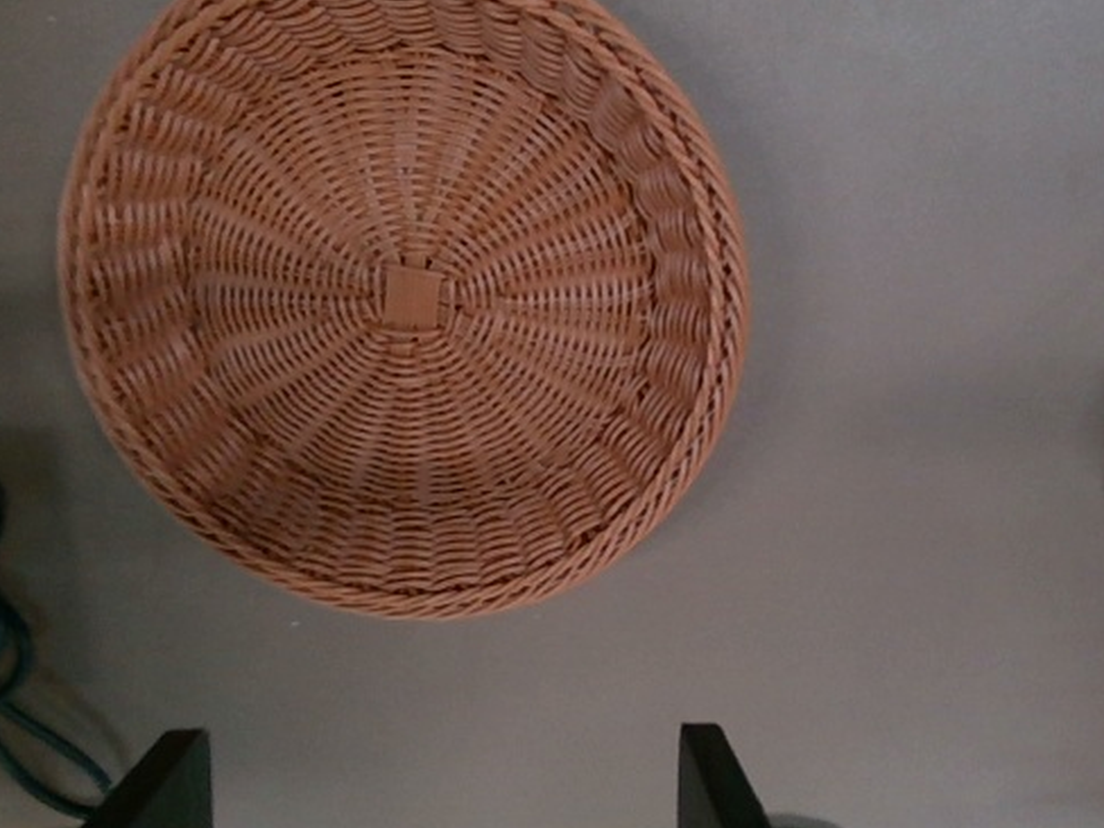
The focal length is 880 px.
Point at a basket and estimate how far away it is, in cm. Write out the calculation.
Location: (406, 254)
Edge pixels: (62, 276), (745, 276)
Span in pixels = 745 − 62 = 683 px
Actual span ≈ 28.7 cm
Distance = focal length × actual span ÷ span in pixels = 880 × 28.7 ÷ 683 = 37.0 cm
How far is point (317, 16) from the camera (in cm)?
35.2
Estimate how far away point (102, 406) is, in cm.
38.6
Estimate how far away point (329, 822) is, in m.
0.530
